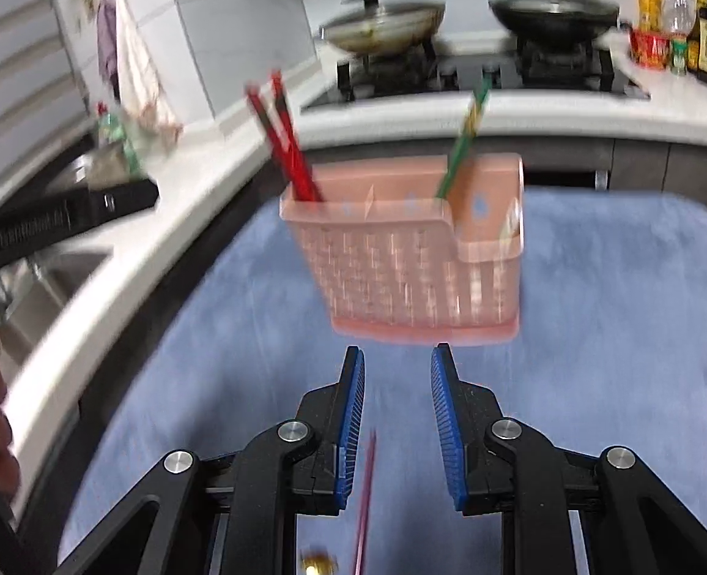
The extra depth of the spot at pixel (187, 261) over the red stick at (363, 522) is 33.2 centimetres.
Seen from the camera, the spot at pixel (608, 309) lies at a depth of 30.7 centimetres.
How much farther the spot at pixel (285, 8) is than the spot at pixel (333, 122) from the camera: 23.4 centimetres.
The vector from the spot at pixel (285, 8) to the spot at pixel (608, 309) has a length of 117.1 centimetres.
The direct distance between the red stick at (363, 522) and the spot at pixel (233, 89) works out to 91.1 centimetres.
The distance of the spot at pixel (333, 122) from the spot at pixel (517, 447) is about 71.9 centimetres.
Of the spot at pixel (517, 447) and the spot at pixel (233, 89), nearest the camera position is the spot at pixel (517, 447).
